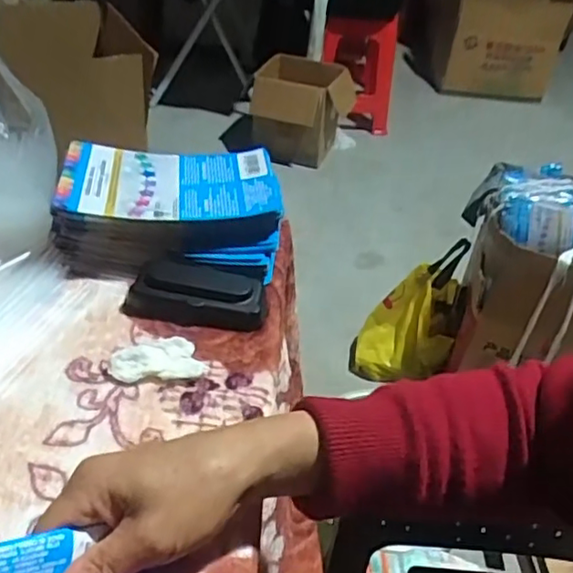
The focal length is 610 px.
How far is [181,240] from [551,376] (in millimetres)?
300

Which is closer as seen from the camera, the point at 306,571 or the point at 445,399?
the point at 445,399

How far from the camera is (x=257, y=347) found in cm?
47.2

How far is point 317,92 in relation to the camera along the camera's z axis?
6.850 feet

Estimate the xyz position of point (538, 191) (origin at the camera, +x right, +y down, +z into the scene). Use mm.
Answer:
(560, -212, 1347)

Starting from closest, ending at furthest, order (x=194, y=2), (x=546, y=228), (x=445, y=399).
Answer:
(x=445, y=399), (x=546, y=228), (x=194, y=2)

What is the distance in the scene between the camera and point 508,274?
1.238 meters

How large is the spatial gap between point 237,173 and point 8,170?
0.630ft

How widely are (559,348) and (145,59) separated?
3.741 ft

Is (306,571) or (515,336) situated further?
(515,336)

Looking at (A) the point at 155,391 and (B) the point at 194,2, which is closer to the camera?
(A) the point at 155,391

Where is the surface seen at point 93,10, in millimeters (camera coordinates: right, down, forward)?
(-491, -703, 1545)

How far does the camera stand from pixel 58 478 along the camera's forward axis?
36.8cm

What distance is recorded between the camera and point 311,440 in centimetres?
32.9

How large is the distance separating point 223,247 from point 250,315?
0.072 m

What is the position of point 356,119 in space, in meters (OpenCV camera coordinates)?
(0.302, -0.724, 2.623)

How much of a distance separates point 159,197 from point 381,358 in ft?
3.521

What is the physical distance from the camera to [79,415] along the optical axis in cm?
40.6

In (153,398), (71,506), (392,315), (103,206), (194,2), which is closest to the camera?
(71,506)

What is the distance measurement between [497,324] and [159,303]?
95.8 centimetres

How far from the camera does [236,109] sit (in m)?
2.550

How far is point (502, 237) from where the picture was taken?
1243mm

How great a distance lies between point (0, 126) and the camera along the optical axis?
422 mm
